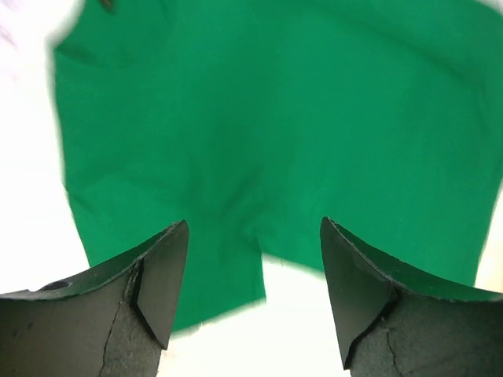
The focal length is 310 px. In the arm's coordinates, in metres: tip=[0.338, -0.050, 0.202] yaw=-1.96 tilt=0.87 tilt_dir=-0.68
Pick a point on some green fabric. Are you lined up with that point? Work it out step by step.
Green fabric: pixel (248, 119)
Going straight down, the gripper lands at: (199, 198)
Error right in the picture ≈ 0.055 m
Error up in the picture ≈ 0.084 m
Picture right, in the arm's axes = (cos(yaw), sin(yaw)) = (cos(-1.96), sin(-1.96)) = (-0.379, -0.925)
Picture up, in the arm's axes = (-sin(yaw), cos(yaw)) = (0.925, -0.379)
Move = error right × picture right + error up × picture up = 0.055 × (-0.379, -0.925) + 0.084 × (0.925, -0.379) = (0.057, -0.083) m
Target = tip + move = (0.338, -0.050) + (0.057, -0.083) = (0.395, -0.133) m
Length of the move = √(0.057² + (-0.083)²) = 0.101 m
Lined up (within 0.02 m)? 0.101 ≥ 0.02, so no
